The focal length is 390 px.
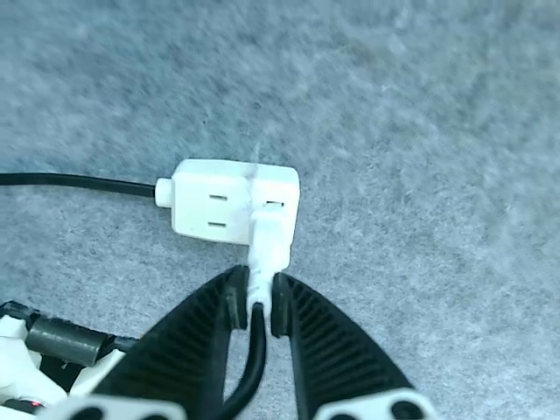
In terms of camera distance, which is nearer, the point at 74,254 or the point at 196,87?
the point at 196,87

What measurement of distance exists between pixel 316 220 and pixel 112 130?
0.295 feet

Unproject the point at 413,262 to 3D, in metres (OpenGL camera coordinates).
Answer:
(0.057, -0.024, -0.181)

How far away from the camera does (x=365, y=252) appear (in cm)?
17.9

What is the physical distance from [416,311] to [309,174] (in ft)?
0.295

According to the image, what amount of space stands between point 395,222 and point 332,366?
0.309 feet

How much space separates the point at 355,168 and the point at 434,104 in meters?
0.037

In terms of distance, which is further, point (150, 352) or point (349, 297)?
point (349, 297)

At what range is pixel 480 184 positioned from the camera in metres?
0.163

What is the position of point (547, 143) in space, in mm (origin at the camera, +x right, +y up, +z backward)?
(100, 26, -154)

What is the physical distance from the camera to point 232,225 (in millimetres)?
160

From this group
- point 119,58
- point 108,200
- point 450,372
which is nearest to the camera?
point 119,58

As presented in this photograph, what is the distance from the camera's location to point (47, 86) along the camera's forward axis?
0.484 feet

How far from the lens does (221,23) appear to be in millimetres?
136

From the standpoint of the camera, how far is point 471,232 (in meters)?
0.174

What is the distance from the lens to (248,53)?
0.462ft

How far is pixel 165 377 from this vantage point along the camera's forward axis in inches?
3.31
